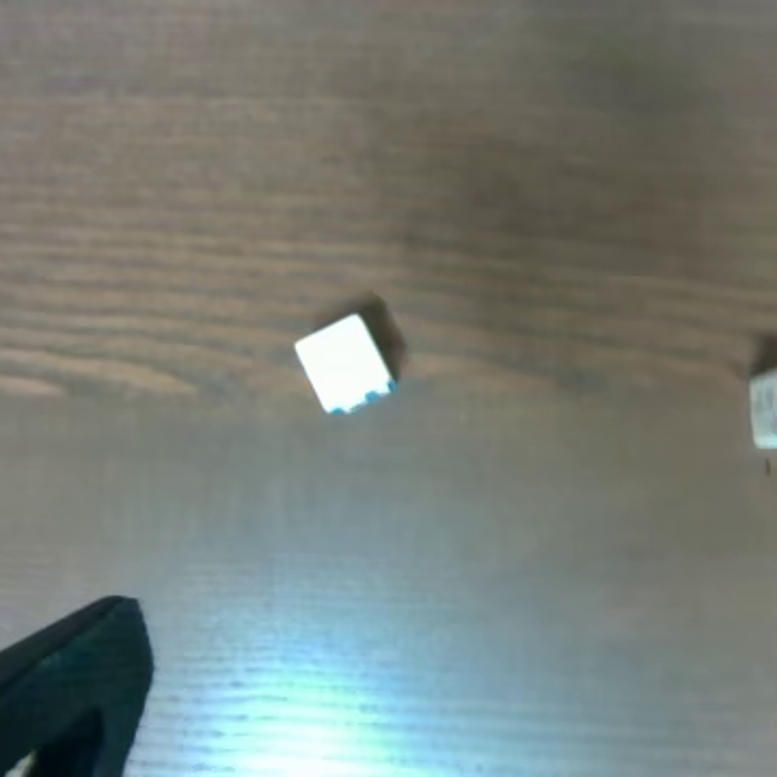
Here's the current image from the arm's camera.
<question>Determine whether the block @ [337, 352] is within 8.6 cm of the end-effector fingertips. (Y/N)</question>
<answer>N</answer>
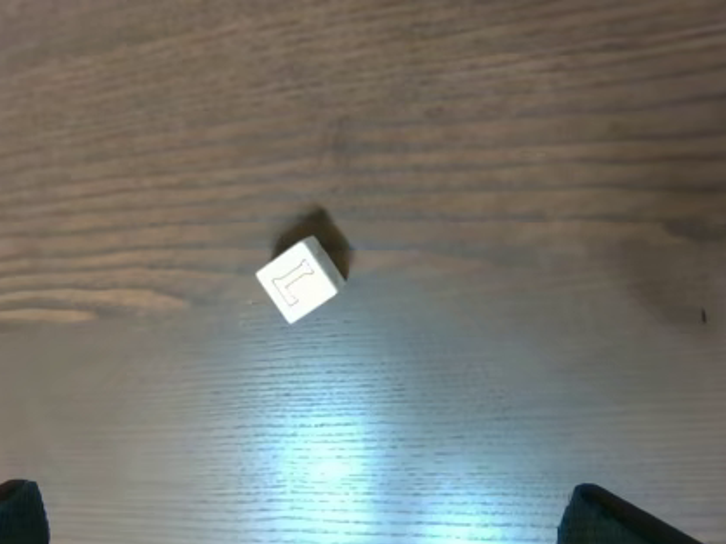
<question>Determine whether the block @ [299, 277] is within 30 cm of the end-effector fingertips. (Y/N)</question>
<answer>Y</answer>
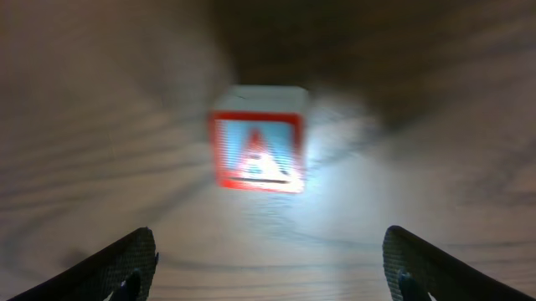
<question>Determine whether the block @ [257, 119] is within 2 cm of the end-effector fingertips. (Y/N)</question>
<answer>N</answer>
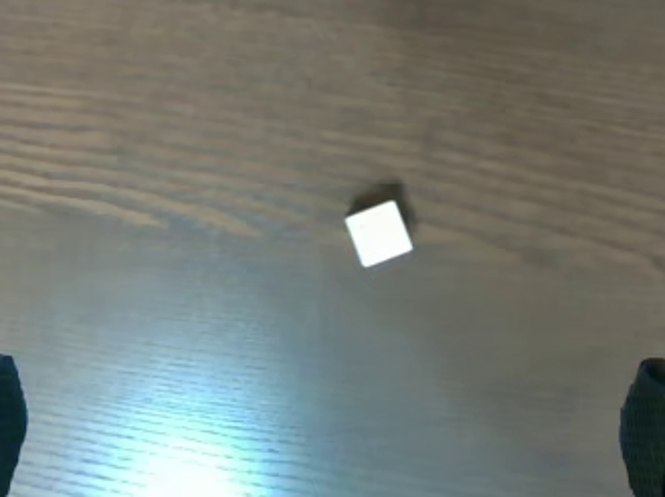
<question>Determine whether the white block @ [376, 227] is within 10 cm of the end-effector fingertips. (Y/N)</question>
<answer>N</answer>
